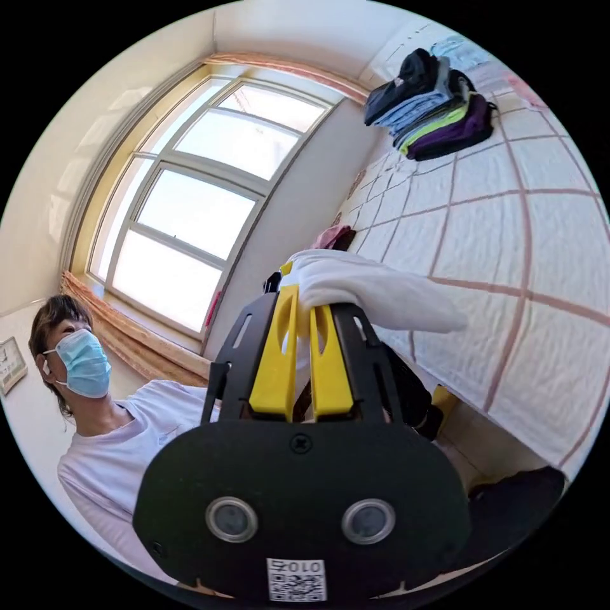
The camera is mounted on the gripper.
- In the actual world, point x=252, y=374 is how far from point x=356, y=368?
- roughly 4.3 cm
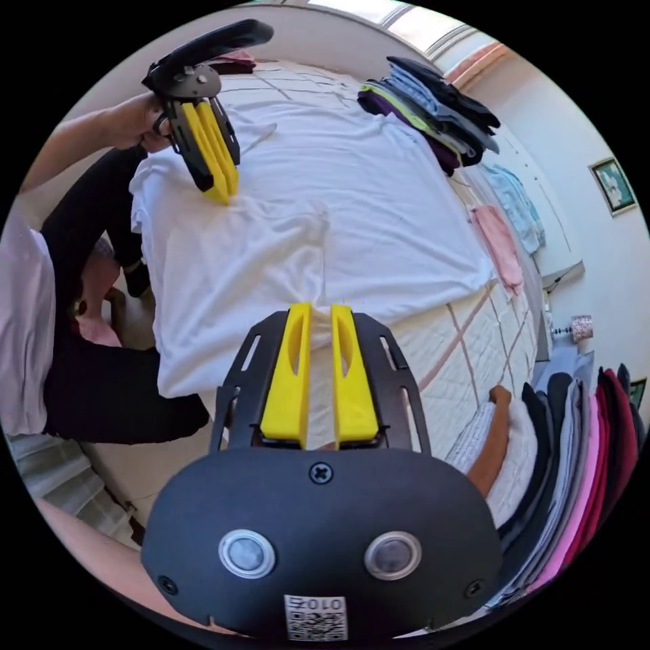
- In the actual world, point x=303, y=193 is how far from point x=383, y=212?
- roughly 10.9 cm
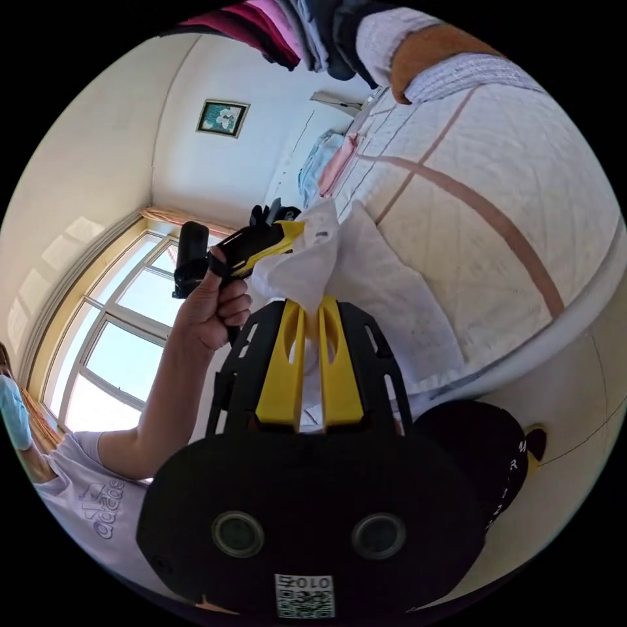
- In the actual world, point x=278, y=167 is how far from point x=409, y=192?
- roughly 204.2 cm
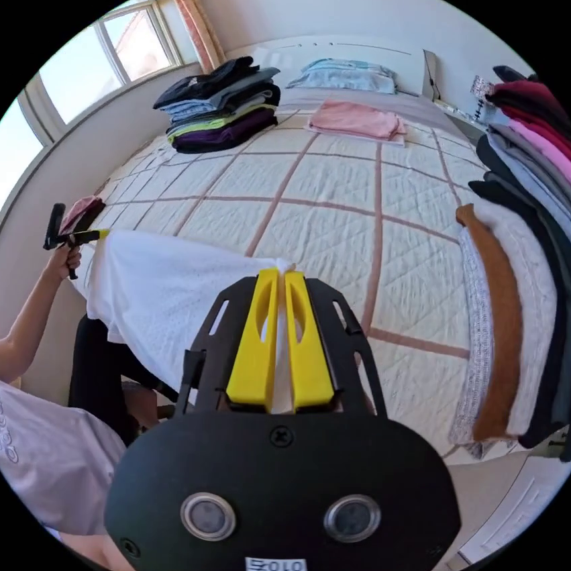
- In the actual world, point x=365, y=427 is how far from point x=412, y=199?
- roughly 34.6 cm
